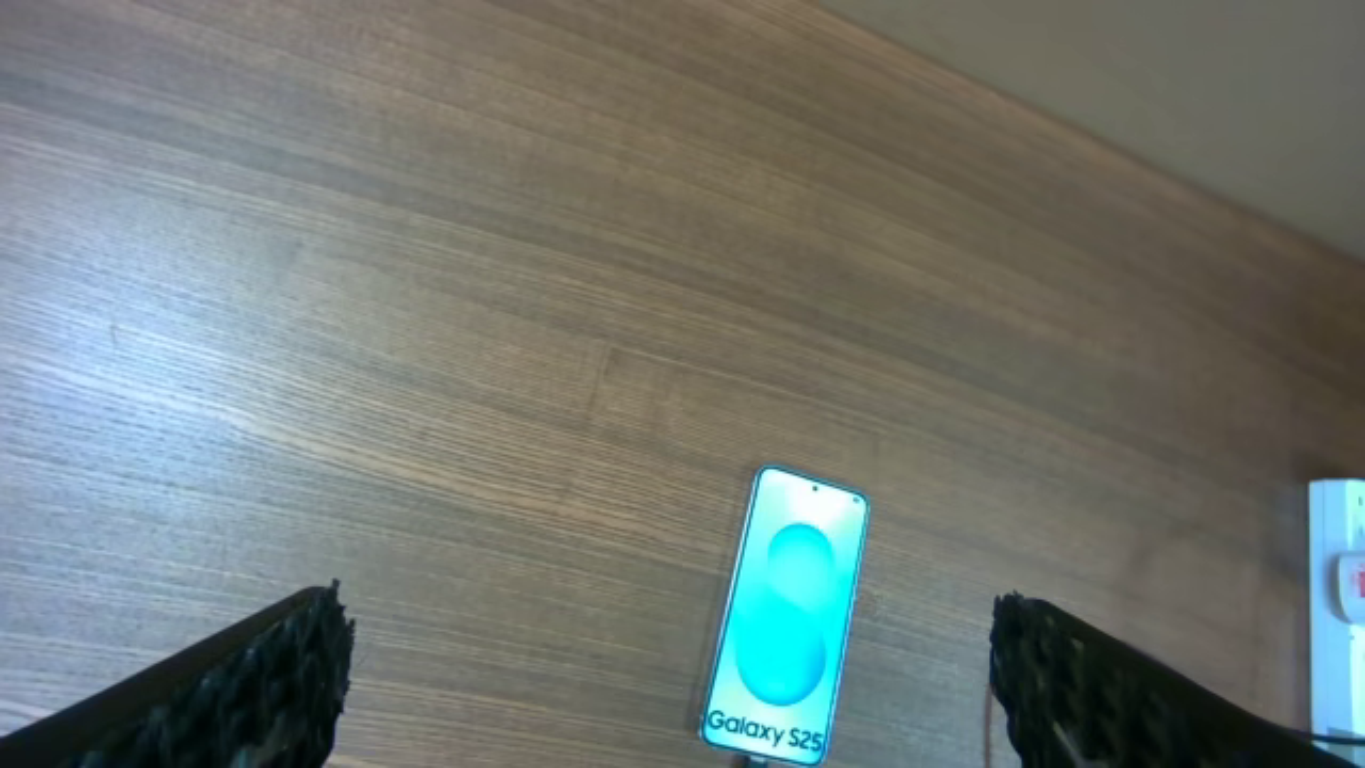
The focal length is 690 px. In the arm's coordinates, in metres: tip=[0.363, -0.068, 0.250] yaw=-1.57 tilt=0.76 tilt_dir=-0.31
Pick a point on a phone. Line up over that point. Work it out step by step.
Phone: at (794, 583)
Spot straight below the gripper: (529, 581)
Offset right in the picture ≈ 0.141 m
Offset up in the picture ≈ 0.000 m
Picture right, in the arm's axes = (cos(yaw), sin(yaw)) = (cos(-1.57), sin(-1.57)) = (0.001, -1.000)
Picture up, in the arm's axes = (-sin(yaw), cos(yaw)) = (1.000, 0.001)
Move = offset right × picture right + offset up × picture up = 0.141 × (0.001, -1.000) + 0.000 × (1.000, 0.001) = (0.000, -0.141) m
Target = tip + move = (0.363, -0.068) + (0.000, -0.141) = (0.363, -0.209) m
Length of the move = √(0.000² + (-0.141)²) = 0.141 m
Lined up already (within 0.02 m)? 0.141 ≥ 0.02, so no
